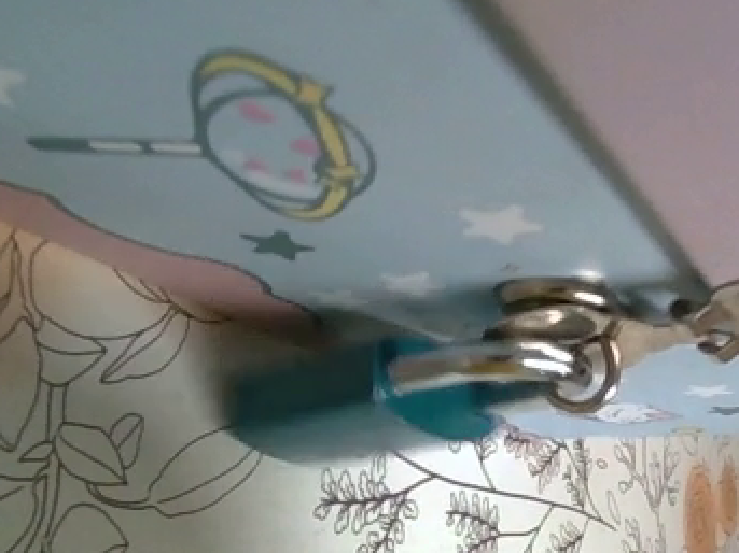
**Point to the pastel cartoon tin, then give the depth in mm.**
x=662, y=50, 52 mm

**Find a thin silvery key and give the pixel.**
I can't see the thin silvery key here.

**At which pixel can you see a padlock, and how far away, in mm?**
x=322, y=399, 96 mm

